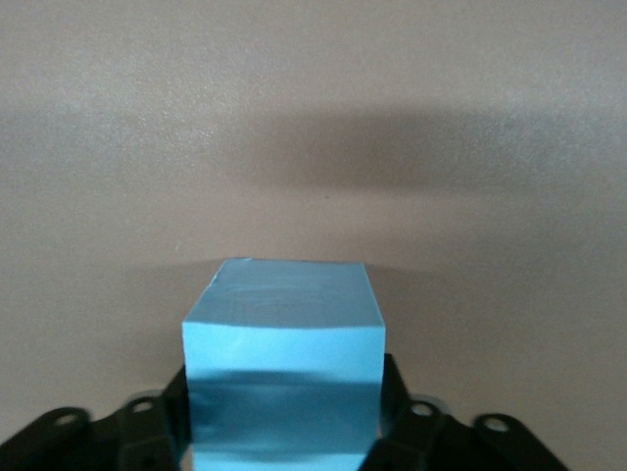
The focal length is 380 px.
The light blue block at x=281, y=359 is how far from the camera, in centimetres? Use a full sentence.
The camera sees the light blue block at x=281, y=359 at a depth of 11.8 cm.
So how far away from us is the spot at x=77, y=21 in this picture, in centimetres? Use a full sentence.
Relative to the camera, the spot at x=77, y=21 sits at a depth of 14.0 cm.
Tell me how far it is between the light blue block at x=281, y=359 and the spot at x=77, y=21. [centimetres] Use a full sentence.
The 3D distance between the light blue block at x=281, y=359 and the spot at x=77, y=21 comes to 14.3 cm.
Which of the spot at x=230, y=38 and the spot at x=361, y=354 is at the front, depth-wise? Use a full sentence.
In this photo, of the spot at x=230, y=38 and the spot at x=361, y=354, the one closer to the camera is the spot at x=361, y=354.
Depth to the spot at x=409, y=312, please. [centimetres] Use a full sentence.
From the viewpoint of this photo, the spot at x=409, y=312 is 17.2 cm away.
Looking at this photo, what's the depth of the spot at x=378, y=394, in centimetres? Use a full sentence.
The estimated depth of the spot at x=378, y=394 from the camera is 12.2 cm.
